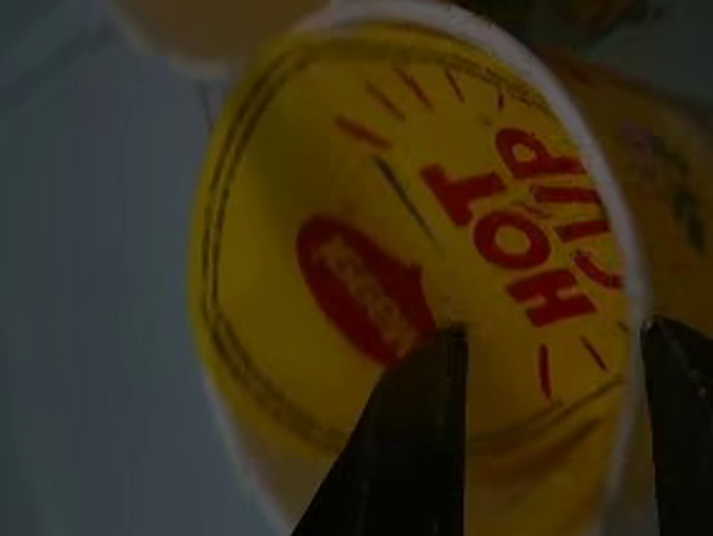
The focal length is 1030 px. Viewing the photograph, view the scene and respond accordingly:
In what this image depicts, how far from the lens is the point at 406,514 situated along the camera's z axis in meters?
0.080

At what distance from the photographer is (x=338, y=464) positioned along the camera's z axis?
87 mm

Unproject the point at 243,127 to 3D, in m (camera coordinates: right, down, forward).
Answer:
(-0.017, -0.022, 0.163)

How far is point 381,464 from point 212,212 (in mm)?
93

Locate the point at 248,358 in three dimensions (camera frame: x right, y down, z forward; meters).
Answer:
(-0.017, 0.015, 0.171)

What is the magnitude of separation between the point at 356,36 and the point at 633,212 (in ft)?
0.170

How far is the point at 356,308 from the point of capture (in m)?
0.173

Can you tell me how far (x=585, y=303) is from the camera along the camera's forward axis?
0.522ft

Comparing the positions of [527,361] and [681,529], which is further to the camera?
[527,361]

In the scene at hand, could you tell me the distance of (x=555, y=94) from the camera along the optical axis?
11.8 centimetres

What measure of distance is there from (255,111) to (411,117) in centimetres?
2.4

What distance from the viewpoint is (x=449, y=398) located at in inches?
3.72

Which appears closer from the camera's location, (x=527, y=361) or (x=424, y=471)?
(x=424, y=471)

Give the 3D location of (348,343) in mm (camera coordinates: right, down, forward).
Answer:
(-1, 13, 173)

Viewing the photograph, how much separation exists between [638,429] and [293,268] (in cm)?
7.5

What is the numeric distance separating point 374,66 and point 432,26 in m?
0.015

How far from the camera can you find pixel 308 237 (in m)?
0.171

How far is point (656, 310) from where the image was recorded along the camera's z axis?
0.380ft

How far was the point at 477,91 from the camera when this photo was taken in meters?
0.149
